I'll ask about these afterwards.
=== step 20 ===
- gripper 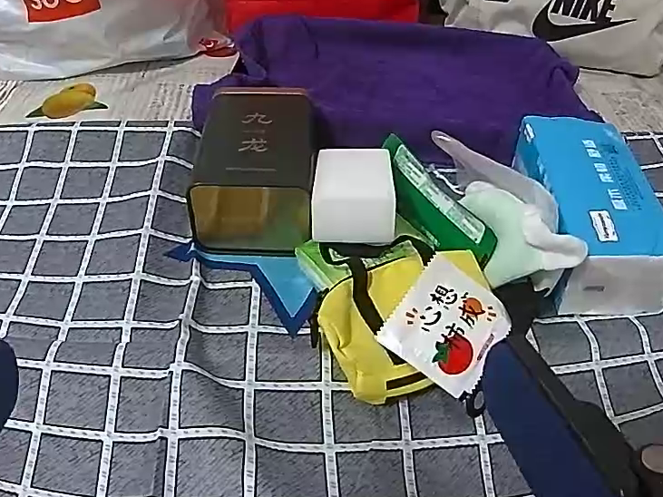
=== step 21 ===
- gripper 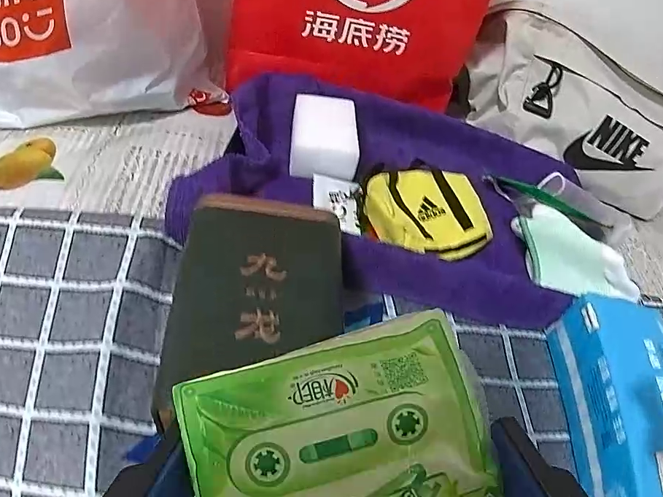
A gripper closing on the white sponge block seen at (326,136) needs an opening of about 53 mm.
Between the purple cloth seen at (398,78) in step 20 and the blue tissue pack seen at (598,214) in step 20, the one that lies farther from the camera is the purple cloth.
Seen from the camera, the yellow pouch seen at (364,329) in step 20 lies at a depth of 293 mm.
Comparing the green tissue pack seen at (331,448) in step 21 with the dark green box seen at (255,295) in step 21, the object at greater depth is the dark green box.
